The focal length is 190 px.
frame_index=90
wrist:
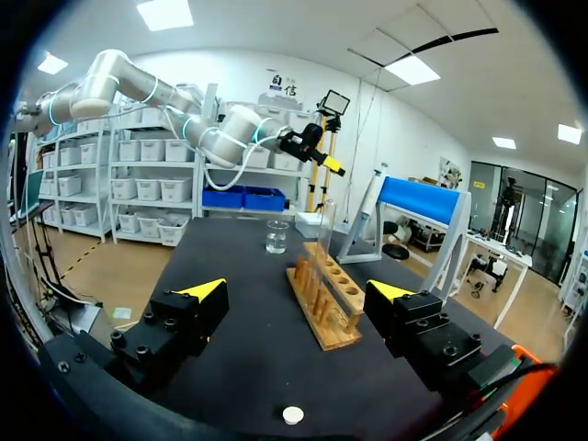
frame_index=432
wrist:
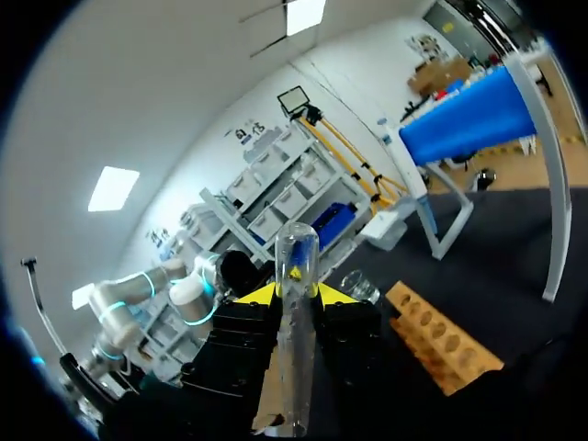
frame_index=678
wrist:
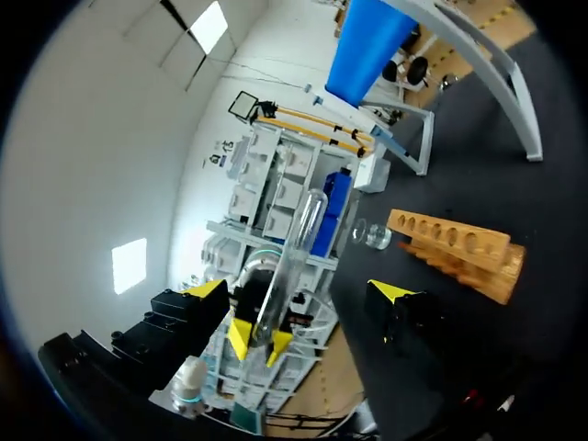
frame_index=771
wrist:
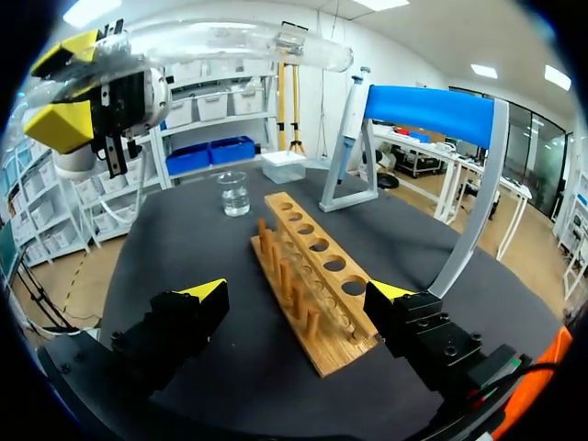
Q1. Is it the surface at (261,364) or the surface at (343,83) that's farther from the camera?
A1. the surface at (343,83)

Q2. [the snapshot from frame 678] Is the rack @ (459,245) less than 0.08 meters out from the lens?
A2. no

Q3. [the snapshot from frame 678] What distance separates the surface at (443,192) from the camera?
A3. around 0.29 meters

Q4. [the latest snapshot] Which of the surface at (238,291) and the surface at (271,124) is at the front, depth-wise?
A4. the surface at (238,291)

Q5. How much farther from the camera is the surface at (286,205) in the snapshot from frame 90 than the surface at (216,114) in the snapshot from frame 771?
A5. 0.72 meters

